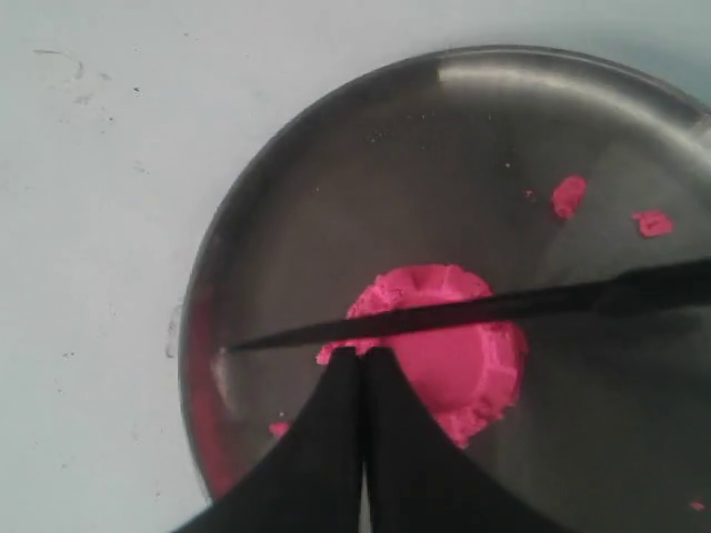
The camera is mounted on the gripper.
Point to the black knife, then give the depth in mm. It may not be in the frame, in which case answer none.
(x=468, y=313), 213 mm
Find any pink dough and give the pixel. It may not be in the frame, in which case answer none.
(x=451, y=360)
